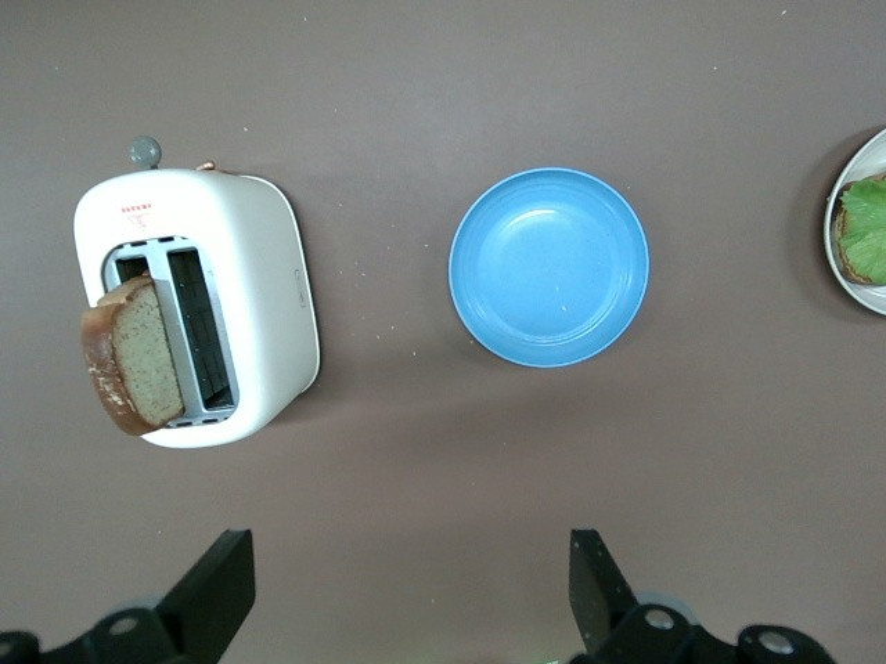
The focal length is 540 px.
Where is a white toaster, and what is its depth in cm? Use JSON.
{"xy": [213, 234], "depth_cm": 40.3}
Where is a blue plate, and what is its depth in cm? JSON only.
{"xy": [548, 259], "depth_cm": 54.9}
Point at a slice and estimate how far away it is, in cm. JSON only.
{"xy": [125, 339], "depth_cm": 36.9}
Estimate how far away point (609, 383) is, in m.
0.581
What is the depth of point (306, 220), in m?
0.554
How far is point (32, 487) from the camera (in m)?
0.632
